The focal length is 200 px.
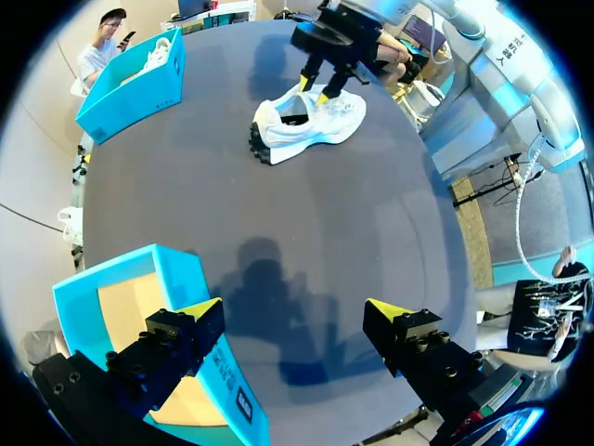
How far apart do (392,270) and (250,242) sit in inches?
11.12

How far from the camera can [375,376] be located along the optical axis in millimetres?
304

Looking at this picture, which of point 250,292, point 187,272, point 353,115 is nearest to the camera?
point 187,272

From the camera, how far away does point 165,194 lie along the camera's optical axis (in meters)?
0.324

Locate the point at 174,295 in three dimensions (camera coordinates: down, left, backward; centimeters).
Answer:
(7.5, 13.5, -18.1)

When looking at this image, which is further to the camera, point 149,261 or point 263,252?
point 263,252

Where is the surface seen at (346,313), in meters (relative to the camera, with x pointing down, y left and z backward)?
(0.158, -0.094, -0.327)

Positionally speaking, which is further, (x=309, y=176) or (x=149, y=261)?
(x=309, y=176)

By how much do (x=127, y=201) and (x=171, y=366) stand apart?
42.5 centimetres

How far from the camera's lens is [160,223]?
31.1 centimetres

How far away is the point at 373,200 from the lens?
1.263 ft

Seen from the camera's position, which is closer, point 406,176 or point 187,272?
point 187,272

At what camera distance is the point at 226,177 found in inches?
13.76

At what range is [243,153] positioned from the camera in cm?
36.5

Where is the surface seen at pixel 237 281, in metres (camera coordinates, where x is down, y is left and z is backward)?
(0.090, 0.098, -0.313)

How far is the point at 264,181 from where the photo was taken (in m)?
0.359

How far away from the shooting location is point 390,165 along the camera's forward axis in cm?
41.4

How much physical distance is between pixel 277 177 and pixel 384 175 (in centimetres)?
24.3

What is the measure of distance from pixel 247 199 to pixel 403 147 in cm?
42.1

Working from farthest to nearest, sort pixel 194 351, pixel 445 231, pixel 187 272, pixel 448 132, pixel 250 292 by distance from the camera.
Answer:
pixel 448 132
pixel 445 231
pixel 250 292
pixel 187 272
pixel 194 351

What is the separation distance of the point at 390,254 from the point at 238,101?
0.492 meters

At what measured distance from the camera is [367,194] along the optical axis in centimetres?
38.5

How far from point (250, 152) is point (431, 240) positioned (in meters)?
0.455
